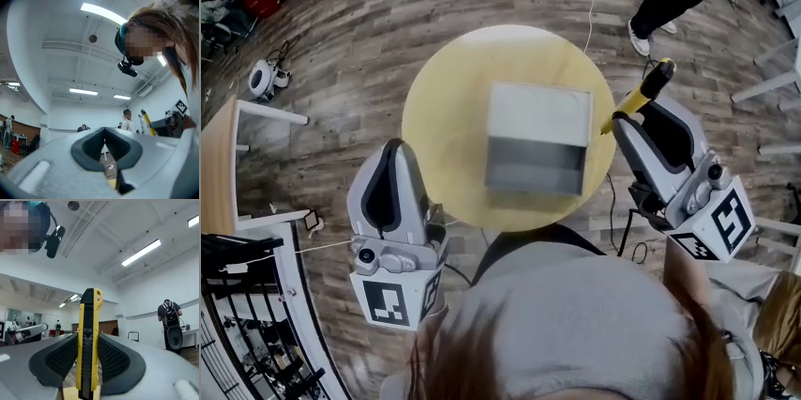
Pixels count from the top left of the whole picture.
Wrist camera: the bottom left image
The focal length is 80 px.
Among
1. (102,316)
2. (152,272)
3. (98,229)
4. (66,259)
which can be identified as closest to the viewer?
(98,229)

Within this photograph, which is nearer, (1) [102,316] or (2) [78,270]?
(2) [78,270]

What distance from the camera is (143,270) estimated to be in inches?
104.64

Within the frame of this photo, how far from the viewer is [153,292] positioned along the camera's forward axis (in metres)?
2.487

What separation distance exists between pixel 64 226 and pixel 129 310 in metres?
3.393

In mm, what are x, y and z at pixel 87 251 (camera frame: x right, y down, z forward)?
(-339, -1515, 2238)

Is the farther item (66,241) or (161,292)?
(161,292)

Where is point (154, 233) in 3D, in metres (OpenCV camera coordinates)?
(1.581, -1.794, 1.597)

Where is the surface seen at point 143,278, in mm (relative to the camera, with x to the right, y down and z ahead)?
(1670, -810, 2795)

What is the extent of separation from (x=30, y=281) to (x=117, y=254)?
265.5 cm

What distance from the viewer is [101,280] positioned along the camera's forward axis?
3.011 m

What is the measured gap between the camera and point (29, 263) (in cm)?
143.5

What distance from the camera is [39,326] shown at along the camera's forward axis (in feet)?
0.697

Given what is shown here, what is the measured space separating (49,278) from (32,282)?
419 millimetres

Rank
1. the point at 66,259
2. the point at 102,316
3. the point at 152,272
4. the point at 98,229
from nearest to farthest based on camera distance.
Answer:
the point at 98,229, the point at 66,259, the point at 152,272, the point at 102,316

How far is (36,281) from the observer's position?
1495 millimetres

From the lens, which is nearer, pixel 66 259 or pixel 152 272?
pixel 66 259

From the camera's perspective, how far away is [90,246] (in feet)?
6.743

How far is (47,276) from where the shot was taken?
1695 mm

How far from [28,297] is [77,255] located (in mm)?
5526

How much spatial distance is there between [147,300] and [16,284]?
21.537 feet

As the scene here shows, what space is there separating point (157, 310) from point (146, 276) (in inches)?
48.98

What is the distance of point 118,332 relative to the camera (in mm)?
3149
